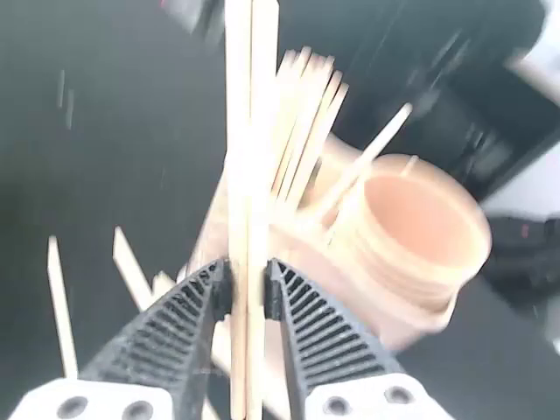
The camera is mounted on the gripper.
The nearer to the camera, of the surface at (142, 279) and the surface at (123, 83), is the surface at (142, 279).
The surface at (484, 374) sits 37.0 centimetres from the camera.
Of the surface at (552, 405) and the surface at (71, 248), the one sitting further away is the surface at (552, 405).
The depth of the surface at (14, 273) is 27.9 centimetres.
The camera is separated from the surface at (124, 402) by 7.2 centimetres.
